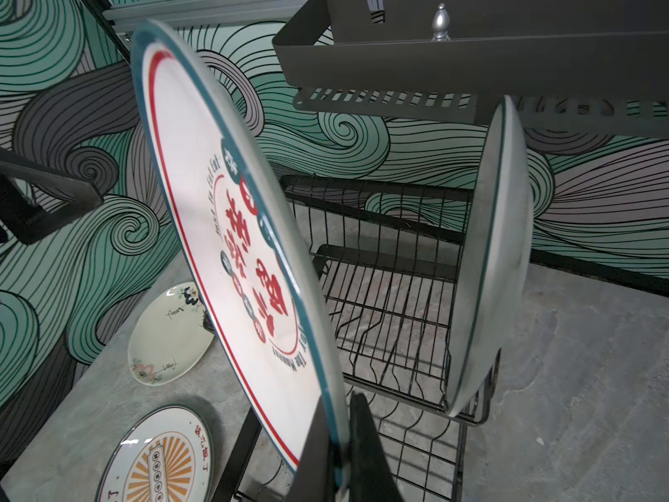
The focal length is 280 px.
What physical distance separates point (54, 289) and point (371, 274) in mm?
634

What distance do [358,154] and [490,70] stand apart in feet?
1.14

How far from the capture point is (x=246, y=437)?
1.435ft

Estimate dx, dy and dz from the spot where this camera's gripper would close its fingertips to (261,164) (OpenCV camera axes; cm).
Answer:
(-1.9, -6.9, -2.9)

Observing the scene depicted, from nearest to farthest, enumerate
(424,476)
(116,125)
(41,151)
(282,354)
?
(282,354)
(424,476)
(41,151)
(116,125)

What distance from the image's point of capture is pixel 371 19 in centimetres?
30.8

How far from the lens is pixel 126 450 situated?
1.567 feet

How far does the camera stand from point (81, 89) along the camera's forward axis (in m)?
0.53

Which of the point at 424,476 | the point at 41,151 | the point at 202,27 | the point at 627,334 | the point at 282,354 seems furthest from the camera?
the point at 41,151

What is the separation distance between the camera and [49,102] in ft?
1.64

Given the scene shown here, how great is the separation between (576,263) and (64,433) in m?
0.96

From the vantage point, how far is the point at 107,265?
64.1cm

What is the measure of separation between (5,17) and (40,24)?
0.129 feet

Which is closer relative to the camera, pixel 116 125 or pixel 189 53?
pixel 189 53

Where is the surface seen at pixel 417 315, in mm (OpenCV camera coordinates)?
(144, 103, 487)

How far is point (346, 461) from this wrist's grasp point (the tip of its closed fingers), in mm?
22

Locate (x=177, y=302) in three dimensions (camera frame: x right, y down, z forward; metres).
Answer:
(-0.341, 0.105, 0.618)

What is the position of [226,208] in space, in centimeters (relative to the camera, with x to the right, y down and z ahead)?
(-5.6, -2.1, 14.8)

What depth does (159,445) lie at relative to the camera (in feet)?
1.54

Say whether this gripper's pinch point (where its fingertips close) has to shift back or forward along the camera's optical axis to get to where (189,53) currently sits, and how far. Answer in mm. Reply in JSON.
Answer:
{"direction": "back", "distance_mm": 19}

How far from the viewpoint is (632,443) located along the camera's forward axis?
1.150 feet

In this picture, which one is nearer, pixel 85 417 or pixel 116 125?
pixel 85 417

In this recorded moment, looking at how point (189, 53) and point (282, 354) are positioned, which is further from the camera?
point (282, 354)

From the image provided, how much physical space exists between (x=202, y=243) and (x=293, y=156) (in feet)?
1.49

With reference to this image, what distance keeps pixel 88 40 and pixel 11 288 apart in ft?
1.46

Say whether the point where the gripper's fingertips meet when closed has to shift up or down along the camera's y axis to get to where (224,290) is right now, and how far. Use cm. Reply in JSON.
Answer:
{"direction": "up", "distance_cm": 2.3}

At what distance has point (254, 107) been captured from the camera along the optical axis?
0.56m
